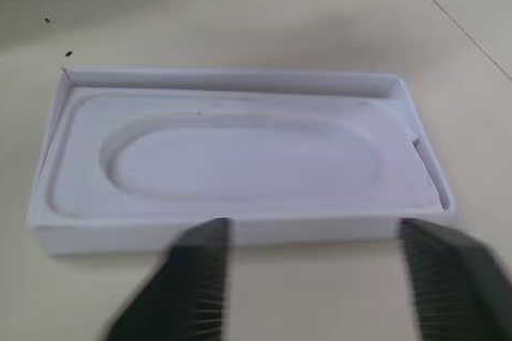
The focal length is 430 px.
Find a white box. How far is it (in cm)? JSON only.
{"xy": [299, 155], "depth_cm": 22.1}
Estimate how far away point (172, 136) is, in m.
0.217
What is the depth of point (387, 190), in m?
0.208
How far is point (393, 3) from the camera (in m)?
0.325
